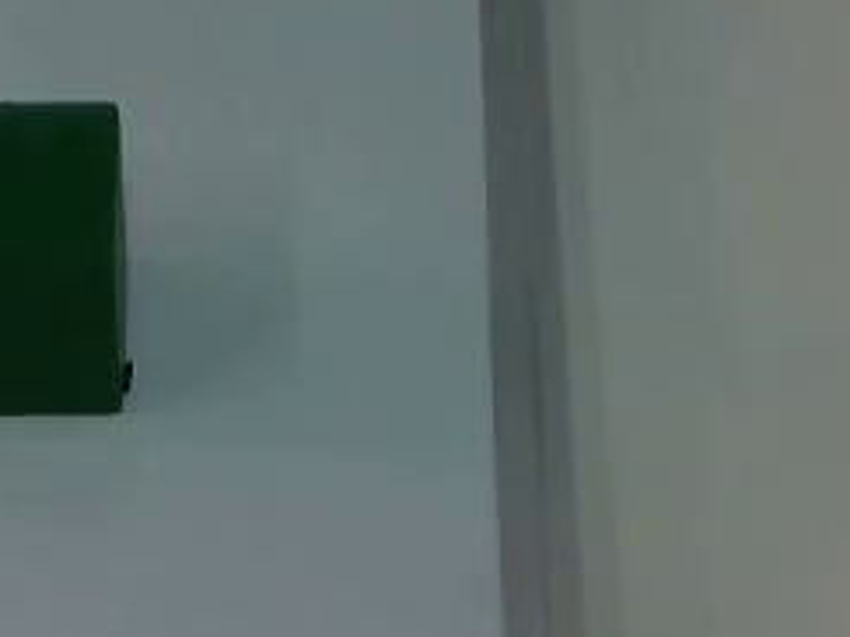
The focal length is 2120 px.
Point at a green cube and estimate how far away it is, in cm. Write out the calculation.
Position in the image: (12, 250)
Edges: (5, 103), (5, 414)
Size in the image = 414 - 103 = 311 px
True size: about 6.8 cm
Distance = focal length * true size / size in the image = 2120 * 6.8 / 311 = 46.4 cm
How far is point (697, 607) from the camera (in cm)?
43.7
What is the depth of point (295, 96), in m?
0.530
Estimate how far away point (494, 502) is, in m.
0.452
